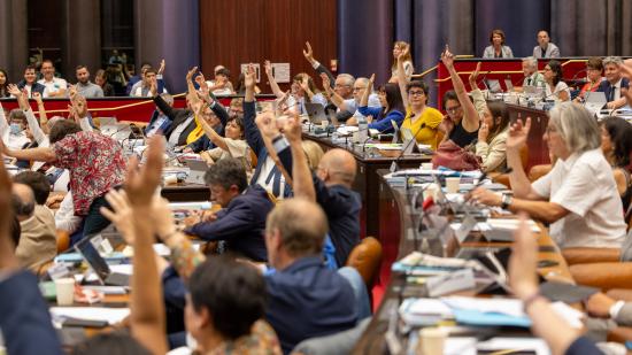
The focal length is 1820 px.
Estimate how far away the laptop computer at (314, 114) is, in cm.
1807.0
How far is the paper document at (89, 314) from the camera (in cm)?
636.8
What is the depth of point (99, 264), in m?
7.193
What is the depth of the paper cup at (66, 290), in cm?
662.1
